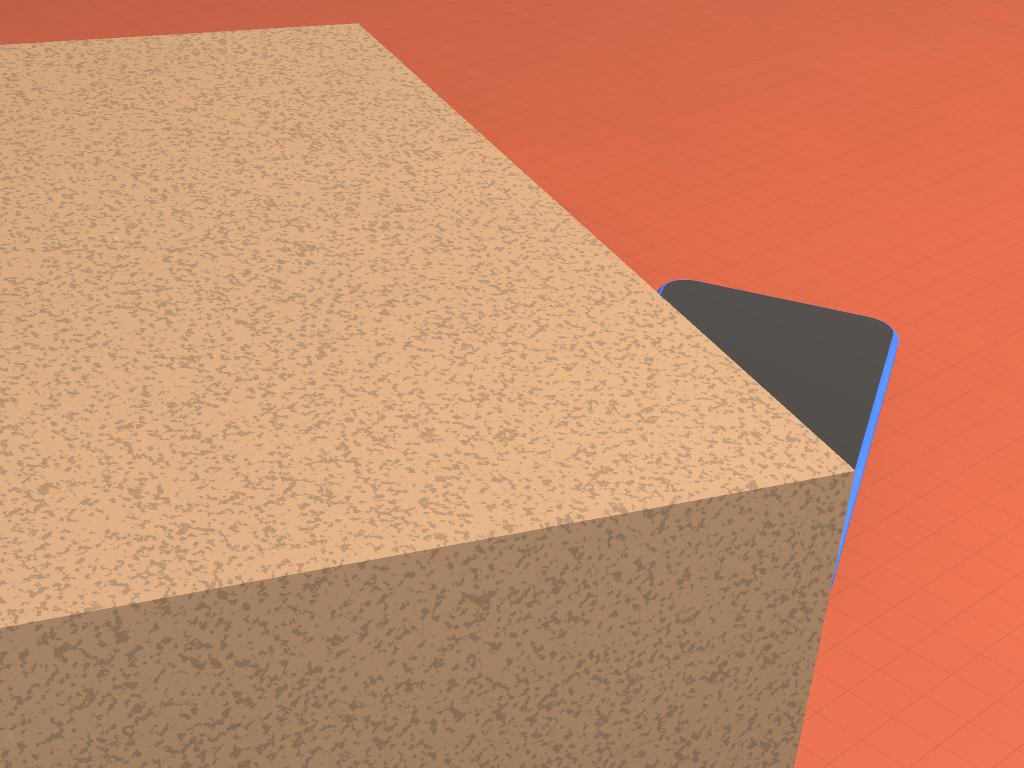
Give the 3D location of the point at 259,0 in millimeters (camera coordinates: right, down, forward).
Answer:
(-109, -165, 832)

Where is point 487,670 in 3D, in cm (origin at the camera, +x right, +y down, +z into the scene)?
(-0.4, 4.7, 31.6)

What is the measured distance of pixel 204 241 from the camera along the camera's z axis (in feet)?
1.263

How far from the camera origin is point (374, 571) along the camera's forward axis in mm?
295

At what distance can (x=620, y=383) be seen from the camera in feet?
1.145

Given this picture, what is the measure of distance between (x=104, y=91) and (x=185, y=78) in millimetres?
21

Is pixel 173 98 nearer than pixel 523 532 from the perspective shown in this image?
No

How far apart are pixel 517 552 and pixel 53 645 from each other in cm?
7.4

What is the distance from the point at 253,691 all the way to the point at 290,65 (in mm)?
221

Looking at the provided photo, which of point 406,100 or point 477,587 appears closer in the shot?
point 477,587

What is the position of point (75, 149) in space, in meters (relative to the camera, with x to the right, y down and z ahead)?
(-0.095, -0.051, 0.420)

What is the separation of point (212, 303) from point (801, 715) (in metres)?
0.133

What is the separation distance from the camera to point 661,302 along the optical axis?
0.380 m

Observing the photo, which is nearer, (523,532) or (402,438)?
(523,532)

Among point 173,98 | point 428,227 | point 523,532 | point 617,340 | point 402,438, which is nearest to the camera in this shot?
point 523,532

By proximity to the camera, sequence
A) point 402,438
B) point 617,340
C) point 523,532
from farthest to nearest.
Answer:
point 617,340
point 402,438
point 523,532

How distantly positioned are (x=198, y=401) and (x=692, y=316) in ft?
0.907

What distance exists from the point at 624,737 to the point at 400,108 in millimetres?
181

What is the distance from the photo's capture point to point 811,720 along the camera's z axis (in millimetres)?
430

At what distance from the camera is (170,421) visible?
323 mm

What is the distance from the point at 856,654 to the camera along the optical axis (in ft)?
1.487

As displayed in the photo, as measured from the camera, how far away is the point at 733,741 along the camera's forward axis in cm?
35.1

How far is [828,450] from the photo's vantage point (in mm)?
335
